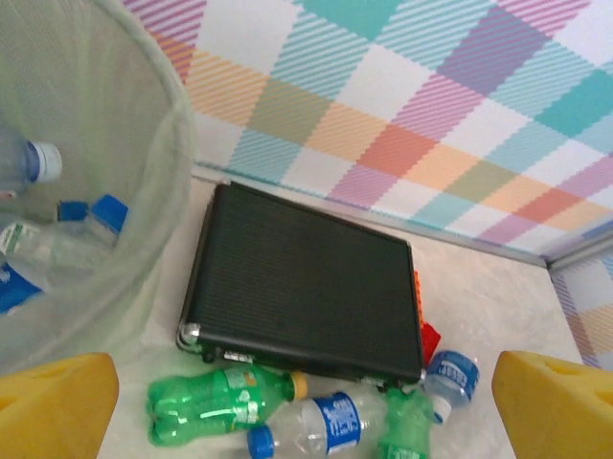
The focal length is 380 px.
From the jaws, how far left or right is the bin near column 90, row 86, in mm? 141 millimeters left
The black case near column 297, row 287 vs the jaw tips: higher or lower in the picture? higher
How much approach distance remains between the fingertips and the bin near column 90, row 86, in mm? 199 millimeters
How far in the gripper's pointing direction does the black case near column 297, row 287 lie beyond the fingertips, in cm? 29.7 centimeters
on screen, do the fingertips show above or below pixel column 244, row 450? above
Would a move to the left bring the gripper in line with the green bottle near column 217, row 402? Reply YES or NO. YES
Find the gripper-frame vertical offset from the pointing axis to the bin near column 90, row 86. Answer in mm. 50 millimeters up
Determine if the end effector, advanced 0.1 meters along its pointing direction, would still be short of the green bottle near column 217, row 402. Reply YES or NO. YES
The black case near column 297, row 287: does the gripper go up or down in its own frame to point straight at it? down
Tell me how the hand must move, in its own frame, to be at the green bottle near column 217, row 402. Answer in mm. 78 millimeters left; 223 millimeters down; 175 millimeters forward
